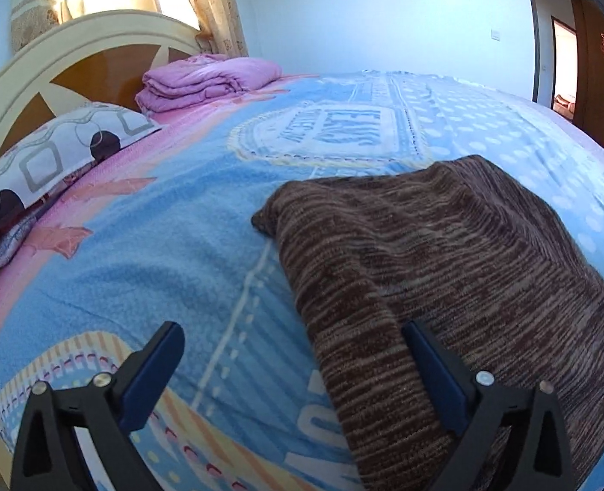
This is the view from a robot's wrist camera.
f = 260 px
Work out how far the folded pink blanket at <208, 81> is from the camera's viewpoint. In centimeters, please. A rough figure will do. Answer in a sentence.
From where the picture was taken, the folded pink blanket at <208, 81> is about 74 cm away.

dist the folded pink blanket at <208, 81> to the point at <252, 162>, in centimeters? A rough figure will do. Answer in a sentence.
The point at <252, 162> lies at a distance from the folded pink blanket at <208, 81> of about 70 cm.

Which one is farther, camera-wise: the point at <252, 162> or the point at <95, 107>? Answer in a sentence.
Of the pair the point at <252, 162> and the point at <95, 107>, the one farther out is the point at <95, 107>.

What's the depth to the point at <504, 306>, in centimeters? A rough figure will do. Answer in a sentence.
The camera sees the point at <504, 306> at a depth of 10 cm.

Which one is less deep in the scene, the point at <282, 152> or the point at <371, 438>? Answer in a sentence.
Comparing how far the point at <282, 152> and the point at <371, 438> are from the camera, the nearer is the point at <371, 438>.

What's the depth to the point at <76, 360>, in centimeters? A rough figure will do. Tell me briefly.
The point at <76, 360> sits 11 cm from the camera.

